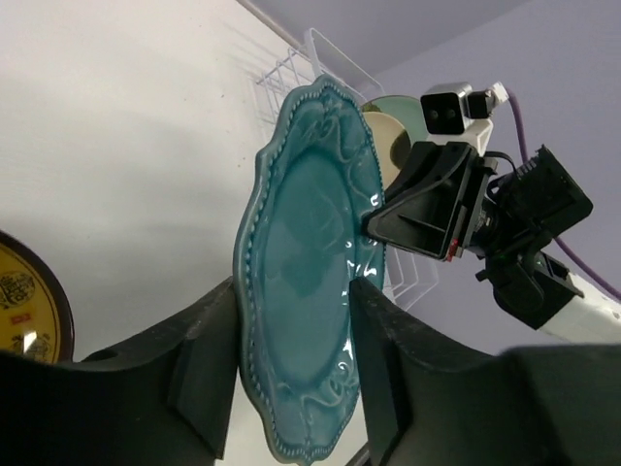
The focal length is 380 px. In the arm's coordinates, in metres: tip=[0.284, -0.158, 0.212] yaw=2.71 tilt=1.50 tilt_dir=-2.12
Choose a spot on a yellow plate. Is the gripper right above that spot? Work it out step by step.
Yellow plate: pixel (35, 313)
Going straight down, the gripper lands at: (267, 289)
Error right in the picture ~ -0.020 m
Error up in the picture ~ 0.020 m, ignoring height (the point only appears below the landing spot because of the viewpoint)
Picture right, in the arm's axes = (cos(yaw), sin(yaw)) = (cos(2.71), sin(2.71)) = (-0.908, 0.418)
Picture up, in the arm's axes = (-sin(yaw), cos(yaw)) = (-0.418, -0.908)
Move = error right * picture right + error up * picture up = -0.020 * (-0.908, 0.418) + 0.020 * (-0.418, -0.908) = (0.010, -0.027) m
New position = tip + move = (0.284, -0.158) + (0.010, -0.027) = (0.294, -0.185) m
Distance to move = sqrt(0.010**2 + (-0.027)**2) = 0.029 m
Lined up (within 0.02 m)? 0.029 >= 0.02, so no
